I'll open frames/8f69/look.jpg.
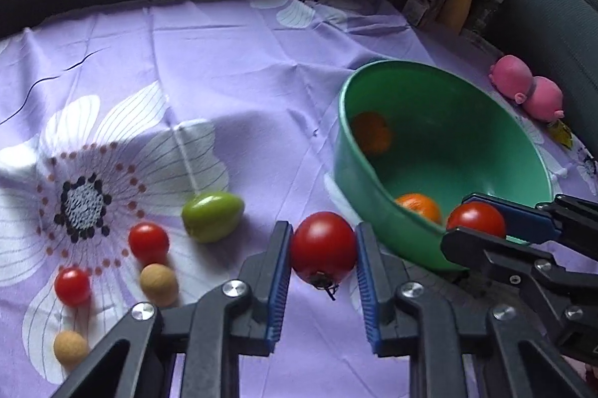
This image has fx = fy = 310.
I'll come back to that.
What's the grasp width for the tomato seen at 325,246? Probably around 2.6 cm.
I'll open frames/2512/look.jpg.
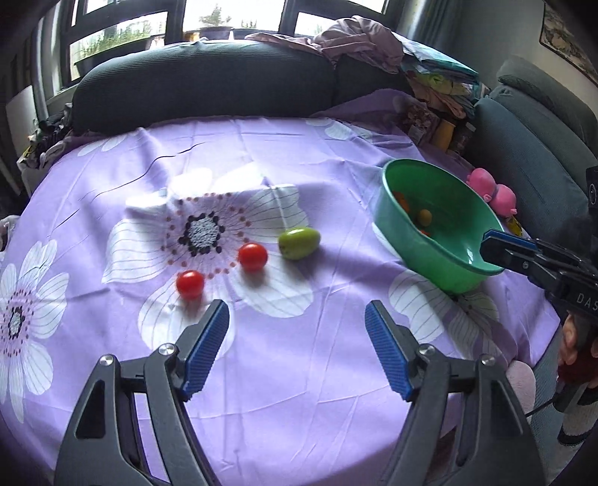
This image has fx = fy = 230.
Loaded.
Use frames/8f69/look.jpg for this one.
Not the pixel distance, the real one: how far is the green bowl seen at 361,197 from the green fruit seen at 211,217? 9.8 cm
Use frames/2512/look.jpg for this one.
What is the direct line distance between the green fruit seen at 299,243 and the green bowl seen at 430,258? Approximately 12.8 cm.
